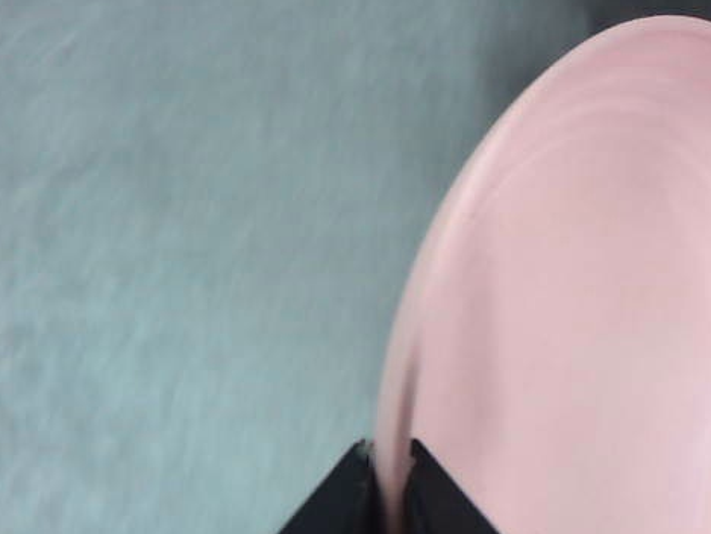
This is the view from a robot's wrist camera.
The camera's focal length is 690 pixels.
range offset point (x=112, y=427) behind point (x=672, y=317) = 258 mm
range offset point (x=695, y=17) behind the pink plate @ (x=637, y=358) = 174 mm
range offset point (x=300, y=290) behind point (x=708, y=18) = 60 mm
camera depth of point (x=326, y=434) = 382 mm
viewer distance to point (x=202, y=58) = 429 mm
range the pink plate @ (x=637, y=358) to point (x=695, y=17) = 246 mm
range point (x=202, y=58) to point (x=300, y=290) = 156 mm
